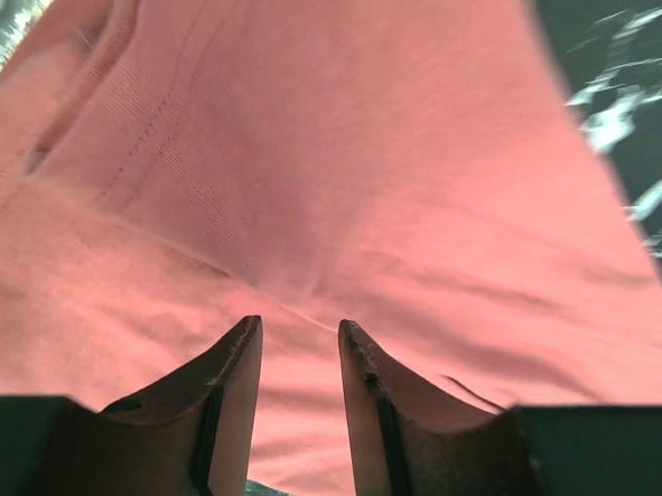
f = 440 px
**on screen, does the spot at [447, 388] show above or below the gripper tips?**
Below.

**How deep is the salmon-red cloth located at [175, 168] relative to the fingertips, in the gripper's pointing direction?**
3.2 cm.

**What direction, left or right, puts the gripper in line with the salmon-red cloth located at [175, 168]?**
Left.

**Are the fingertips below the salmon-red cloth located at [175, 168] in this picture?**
Yes.

